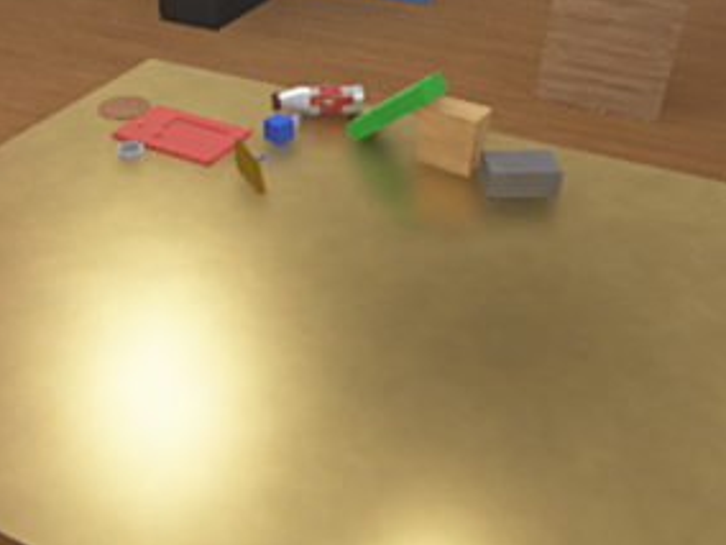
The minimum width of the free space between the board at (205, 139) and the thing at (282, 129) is 0.023 m.
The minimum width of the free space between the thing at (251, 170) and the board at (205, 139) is 0.034 m.
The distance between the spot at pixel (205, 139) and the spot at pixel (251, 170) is 0.155 m.
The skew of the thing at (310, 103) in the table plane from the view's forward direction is 78 degrees.
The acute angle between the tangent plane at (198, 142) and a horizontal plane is 3 degrees.
